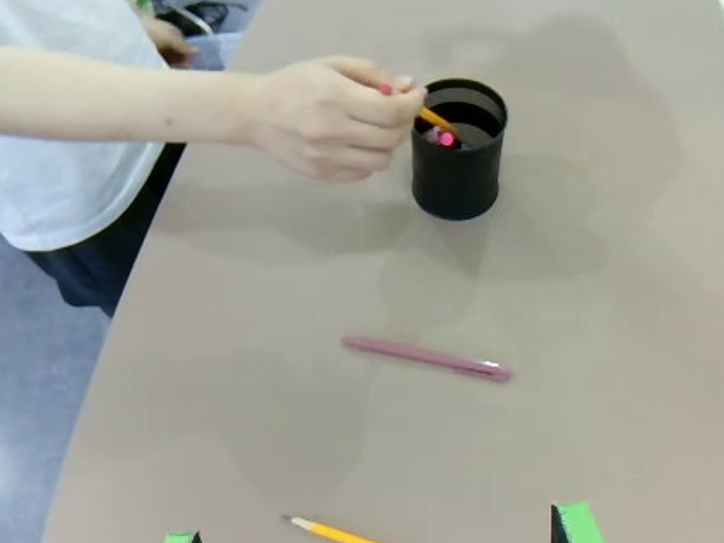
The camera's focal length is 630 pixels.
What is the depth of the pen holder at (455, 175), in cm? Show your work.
Actual size ≈ 7.4 cm
Opposite edges: (411, 144), (500, 155)
Apparent size = √((500 − 411)² + (155 − 144)²) = 90 px
Distance = focal length × actual size / apparent size = 630 × 7.4 / 90 = 51.8 cm
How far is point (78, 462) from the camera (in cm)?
50.8
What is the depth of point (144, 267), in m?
0.575
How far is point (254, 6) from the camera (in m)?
2.102
